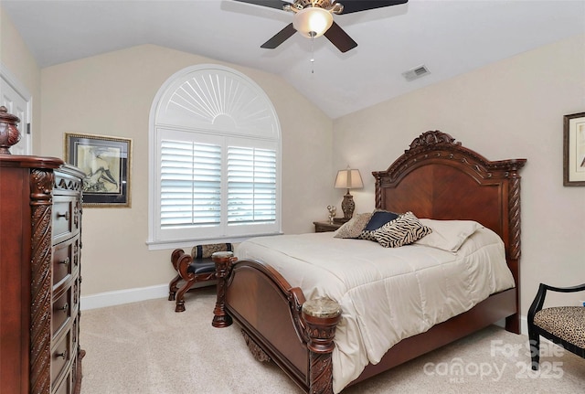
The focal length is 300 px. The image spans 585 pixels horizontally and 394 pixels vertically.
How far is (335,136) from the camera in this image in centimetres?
494

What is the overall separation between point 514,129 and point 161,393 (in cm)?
358

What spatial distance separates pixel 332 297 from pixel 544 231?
7.26 ft

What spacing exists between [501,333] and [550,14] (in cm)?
273

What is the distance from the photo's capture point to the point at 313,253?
7.34ft

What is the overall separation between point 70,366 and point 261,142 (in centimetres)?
331

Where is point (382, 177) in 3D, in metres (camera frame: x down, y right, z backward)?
(-0.26, 1.22, -4.00)

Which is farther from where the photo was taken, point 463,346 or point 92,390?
point 463,346

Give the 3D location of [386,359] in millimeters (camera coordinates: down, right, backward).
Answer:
(985, 567, -1793)

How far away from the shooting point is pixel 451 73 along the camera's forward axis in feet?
10.5

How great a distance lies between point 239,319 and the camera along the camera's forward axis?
8.26 ft

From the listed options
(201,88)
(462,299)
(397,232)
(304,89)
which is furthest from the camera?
(304,89)

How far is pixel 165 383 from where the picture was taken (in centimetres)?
197

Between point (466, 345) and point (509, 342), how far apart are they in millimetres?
405

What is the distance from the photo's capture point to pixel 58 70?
10.2ft

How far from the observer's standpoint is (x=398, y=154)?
3.88m

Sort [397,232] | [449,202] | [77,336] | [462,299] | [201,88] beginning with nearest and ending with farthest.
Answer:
[77,336] → [462,299] → [397,232] → [449,202] → [201,88]

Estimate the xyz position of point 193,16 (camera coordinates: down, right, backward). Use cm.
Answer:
(-179, -98, -294)

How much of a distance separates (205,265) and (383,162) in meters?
2.68

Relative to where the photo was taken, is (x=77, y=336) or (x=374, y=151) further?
(x=374, y=151)

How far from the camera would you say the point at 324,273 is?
1.79 m

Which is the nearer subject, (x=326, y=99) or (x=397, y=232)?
(x=397, y=232)

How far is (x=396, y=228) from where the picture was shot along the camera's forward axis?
2.67m
